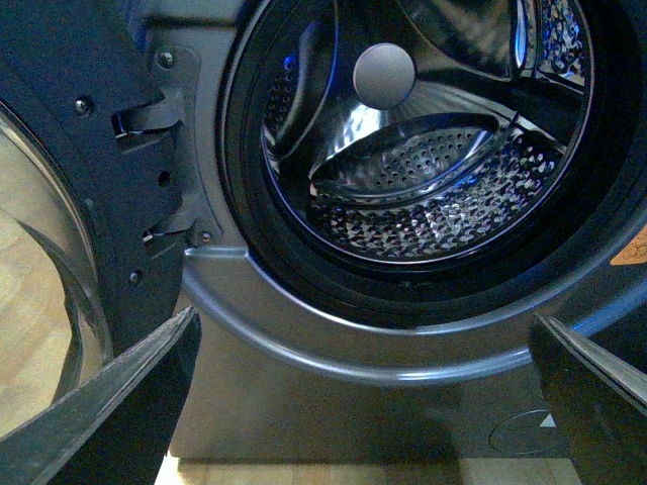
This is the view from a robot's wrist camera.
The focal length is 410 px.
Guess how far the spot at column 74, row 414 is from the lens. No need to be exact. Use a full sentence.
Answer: The spot at column 74, row 414 appears at a camera distance of 6 centimeters.
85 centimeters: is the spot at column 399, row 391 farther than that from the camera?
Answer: no
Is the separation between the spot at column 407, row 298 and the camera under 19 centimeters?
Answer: no
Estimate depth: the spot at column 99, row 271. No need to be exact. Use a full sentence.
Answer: The distance from the camera to the spot at column 99, row 271 is 26 centimeters.
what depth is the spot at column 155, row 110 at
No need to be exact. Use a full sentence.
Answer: The spot at column 155, row 110 has a depth from the camera of 28 centimeters.
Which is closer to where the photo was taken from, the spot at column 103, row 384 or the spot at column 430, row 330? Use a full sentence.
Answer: When the spot at column 103, row 384 and the spot at column 430, row 330 are compared by distance to the camera, the closer is the spot at column 103, row 384.
